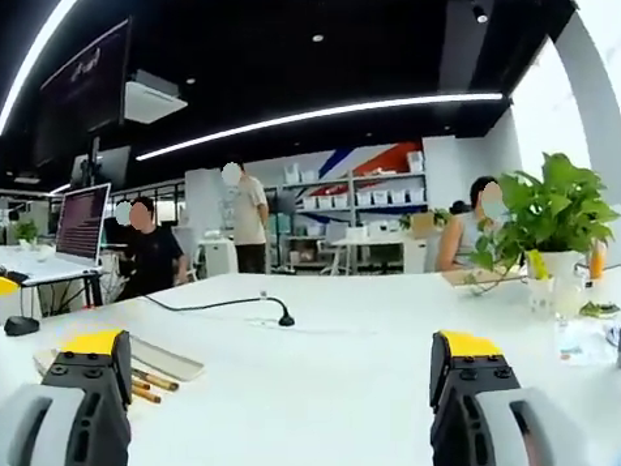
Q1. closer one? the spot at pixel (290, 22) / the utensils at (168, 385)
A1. The utensils at (168, 385)

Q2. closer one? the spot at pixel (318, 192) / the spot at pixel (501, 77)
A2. The spot at pixel (501, 77)

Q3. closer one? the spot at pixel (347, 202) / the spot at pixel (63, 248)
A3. The spot at pixel (63, 248)

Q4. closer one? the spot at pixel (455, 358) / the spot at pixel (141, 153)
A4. The spot at pixel (455, 358)

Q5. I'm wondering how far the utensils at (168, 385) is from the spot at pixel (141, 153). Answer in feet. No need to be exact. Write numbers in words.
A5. Eighteen feet

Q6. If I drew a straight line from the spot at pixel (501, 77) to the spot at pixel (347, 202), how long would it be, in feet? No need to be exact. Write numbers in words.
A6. Twelve feet

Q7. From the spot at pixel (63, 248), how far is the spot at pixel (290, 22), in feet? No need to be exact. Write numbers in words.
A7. Eight feet

